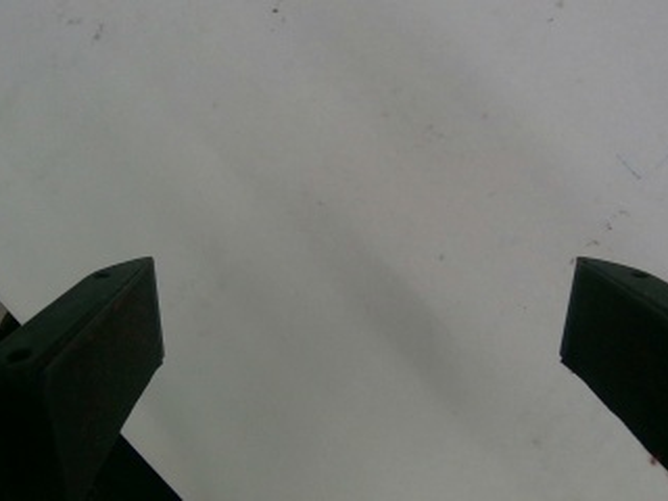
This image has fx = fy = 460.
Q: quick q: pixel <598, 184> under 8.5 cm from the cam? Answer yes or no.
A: No.
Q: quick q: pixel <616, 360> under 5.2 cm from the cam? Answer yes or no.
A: No.
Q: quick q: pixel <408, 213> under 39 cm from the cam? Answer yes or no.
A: Yes.
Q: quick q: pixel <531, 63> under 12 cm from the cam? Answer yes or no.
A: No.
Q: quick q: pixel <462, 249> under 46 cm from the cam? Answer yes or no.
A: Yes.
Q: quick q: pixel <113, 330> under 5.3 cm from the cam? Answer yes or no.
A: No.
